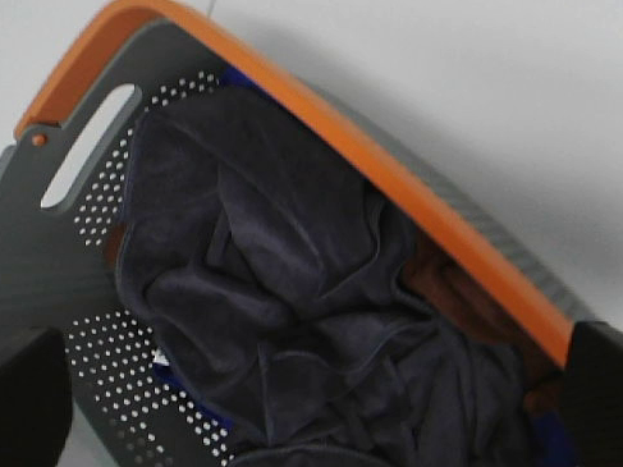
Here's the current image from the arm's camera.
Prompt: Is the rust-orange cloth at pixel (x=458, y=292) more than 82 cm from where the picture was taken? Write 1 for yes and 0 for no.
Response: 0

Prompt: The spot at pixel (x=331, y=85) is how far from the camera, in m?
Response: 0.503

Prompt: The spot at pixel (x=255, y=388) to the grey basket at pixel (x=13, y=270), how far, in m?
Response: 0.186

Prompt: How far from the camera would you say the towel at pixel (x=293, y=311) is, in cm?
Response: 46.3

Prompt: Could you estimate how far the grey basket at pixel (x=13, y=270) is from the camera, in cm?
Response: 44.0

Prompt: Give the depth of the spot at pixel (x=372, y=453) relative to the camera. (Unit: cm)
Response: 43.1

